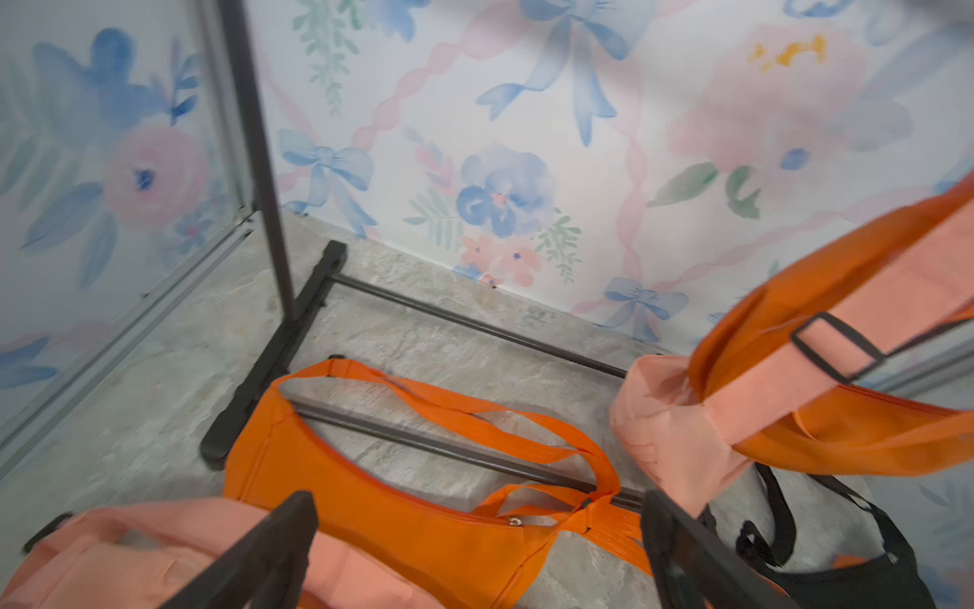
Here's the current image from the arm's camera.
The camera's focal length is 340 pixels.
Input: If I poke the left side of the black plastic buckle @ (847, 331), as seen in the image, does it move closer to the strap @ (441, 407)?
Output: No
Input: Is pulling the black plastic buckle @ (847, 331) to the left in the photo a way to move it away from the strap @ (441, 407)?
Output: No
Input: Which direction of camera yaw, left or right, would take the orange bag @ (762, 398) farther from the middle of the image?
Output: Left
